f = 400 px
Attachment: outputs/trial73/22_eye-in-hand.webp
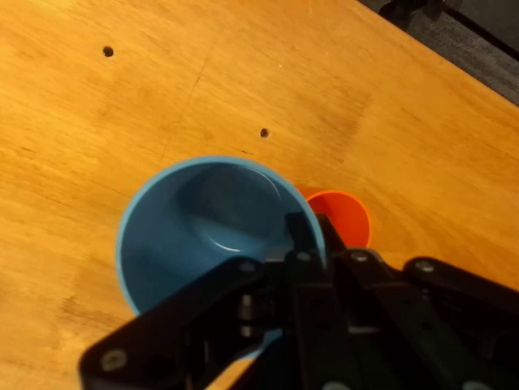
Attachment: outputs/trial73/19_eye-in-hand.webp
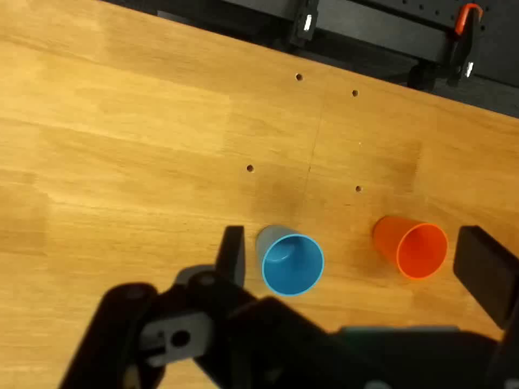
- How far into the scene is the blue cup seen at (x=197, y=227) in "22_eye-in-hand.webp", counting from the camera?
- I'd estimate 8.0 inches.
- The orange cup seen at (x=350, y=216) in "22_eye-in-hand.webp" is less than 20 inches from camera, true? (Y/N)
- Y
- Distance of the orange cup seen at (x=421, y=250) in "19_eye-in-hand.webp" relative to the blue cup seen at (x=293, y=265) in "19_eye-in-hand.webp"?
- Just about 7.7 inches.
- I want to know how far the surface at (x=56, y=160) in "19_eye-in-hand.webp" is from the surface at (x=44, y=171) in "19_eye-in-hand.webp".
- Best guess: 0.8 inches.
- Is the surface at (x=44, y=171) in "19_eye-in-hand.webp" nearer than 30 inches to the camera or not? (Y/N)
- Y
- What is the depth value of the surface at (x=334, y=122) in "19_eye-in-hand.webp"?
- Around 21.2 inches.
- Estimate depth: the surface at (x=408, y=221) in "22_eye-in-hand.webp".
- Somewhere near 18.3 inches.
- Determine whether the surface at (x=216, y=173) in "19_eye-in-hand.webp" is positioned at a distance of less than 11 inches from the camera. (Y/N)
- N
